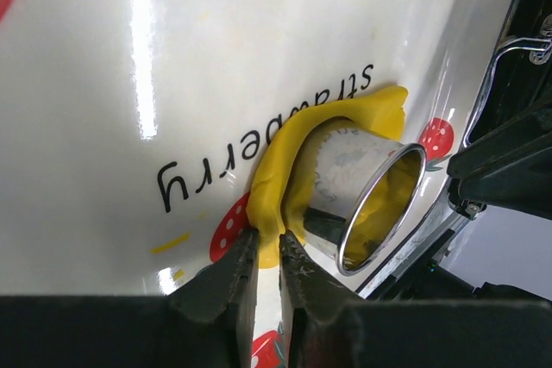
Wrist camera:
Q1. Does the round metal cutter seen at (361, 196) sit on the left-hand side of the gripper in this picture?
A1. No.

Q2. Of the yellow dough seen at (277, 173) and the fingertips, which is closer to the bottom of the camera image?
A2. The fingertips are closer to the bottom edge than the yellow dough seen at (277, 173).

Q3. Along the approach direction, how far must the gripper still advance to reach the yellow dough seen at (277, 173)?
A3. 0.010 m or so.

